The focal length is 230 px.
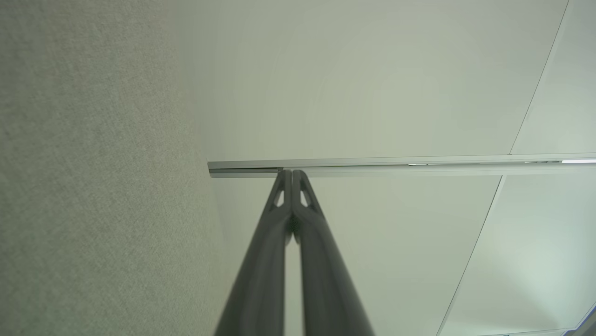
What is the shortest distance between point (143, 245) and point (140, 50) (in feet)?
0.63

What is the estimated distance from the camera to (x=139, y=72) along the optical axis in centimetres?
22.1

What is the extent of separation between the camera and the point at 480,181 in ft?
2.31

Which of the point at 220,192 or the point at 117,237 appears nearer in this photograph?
the point at 117,237

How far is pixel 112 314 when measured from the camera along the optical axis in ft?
0.58

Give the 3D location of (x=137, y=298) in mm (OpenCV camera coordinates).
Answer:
(-147, 124, 204)

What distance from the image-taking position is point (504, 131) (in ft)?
2.12

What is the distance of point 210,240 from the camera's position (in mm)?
381

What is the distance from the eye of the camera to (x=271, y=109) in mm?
674

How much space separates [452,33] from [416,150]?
319mm

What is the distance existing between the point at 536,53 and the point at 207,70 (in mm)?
860

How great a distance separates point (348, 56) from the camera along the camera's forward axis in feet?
2.00

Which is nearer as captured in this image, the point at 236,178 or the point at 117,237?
the point at 117,237

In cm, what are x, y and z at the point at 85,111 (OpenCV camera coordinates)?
(-15.5, -3.7, 16.2)

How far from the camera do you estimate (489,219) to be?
759mm

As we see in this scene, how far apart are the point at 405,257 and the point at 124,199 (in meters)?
0.92

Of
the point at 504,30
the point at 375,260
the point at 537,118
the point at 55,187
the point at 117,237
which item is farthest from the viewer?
the point at 375,260

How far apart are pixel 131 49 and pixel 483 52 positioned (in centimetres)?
75.5

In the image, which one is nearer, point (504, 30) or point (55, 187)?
point (55, 187)

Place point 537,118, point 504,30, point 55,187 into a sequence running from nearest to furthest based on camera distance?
point 55,187 < point 504,30 < point 537,118

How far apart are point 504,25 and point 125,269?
0.86 meters

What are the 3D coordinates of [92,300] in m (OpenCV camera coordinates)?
(-0.151, 0.102, 0.161)

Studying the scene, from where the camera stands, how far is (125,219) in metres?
0.20
